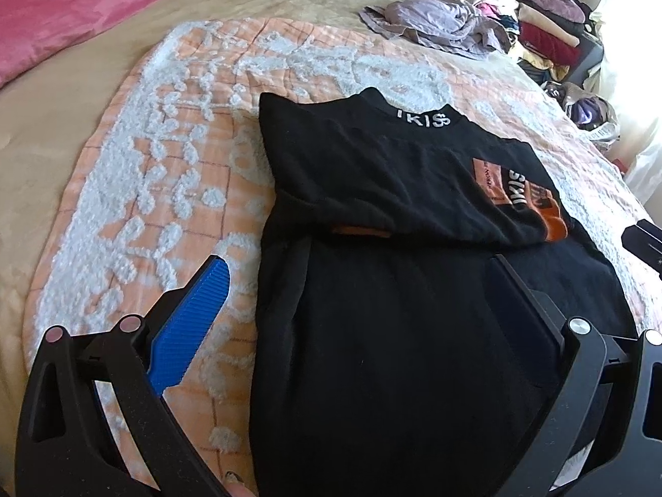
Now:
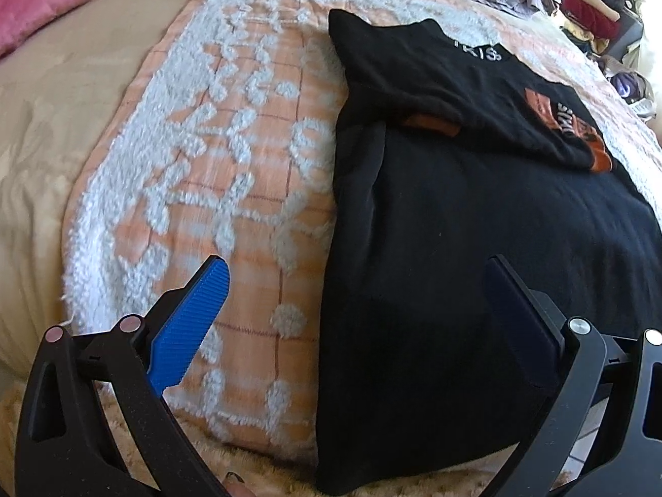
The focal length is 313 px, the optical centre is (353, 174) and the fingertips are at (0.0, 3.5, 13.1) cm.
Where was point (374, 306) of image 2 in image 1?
[296, 436]
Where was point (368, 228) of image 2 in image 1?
[287, 368]
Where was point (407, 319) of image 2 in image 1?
[329, 444]
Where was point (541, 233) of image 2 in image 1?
[477, 339]
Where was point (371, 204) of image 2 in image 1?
[290, 341]
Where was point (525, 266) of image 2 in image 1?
[463, 380]
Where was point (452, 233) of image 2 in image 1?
[376, 358]
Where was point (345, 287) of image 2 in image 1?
[268, 423]
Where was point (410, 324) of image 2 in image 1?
[333, 447]
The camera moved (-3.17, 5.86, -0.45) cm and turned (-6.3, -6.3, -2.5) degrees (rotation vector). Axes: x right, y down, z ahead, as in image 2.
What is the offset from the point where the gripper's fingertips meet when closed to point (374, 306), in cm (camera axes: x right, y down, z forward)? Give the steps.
Same point in image 1: (296, 436)
Lens distortion: too large to triangulate
Depth ≈ 14.2 cm
Right of the camera ≈ 1.0 cm
Down from the camera ≈ 6.4 cm
Offset = (right, down, depth) − fingertips = (1.0, 6.4, 14.2) − (0.0, 3.5, 13.1) = (1.0, 2.9, 1.1) cm
Between the fingers? no
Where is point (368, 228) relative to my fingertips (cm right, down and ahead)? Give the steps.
Same point in image 1: (287, 368)
Lens distortion: too large to triangulate
Depth ≈ 16.3 cm
Right of the camera = (x − centre x) × depth / focal length = (368 − 353) × 16.3 / 313 = 0.8 cm
Down from the camera = (y − centre y) × depth / focal length = (228 − 174) × 16.3 / 313 = 2.8 cm
Offset = (right, down, depth) − fingertips = (0.8, 2.8, 16.3) − (0.0, 3.5, 13.1) = (0.8, -0.7, 3.2) cm
Between the fingers? no
